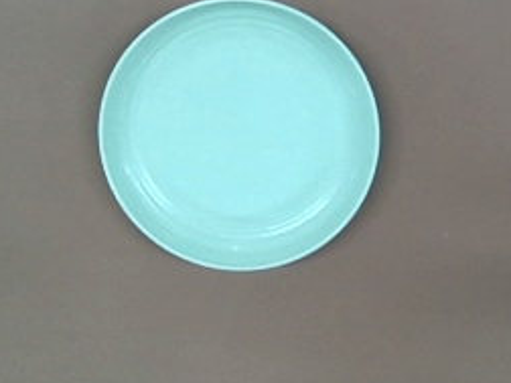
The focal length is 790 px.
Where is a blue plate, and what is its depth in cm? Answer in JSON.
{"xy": [236, 114], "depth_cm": 57.2}
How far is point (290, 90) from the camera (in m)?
0.567
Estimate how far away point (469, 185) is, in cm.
58.4
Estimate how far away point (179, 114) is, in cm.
57.1
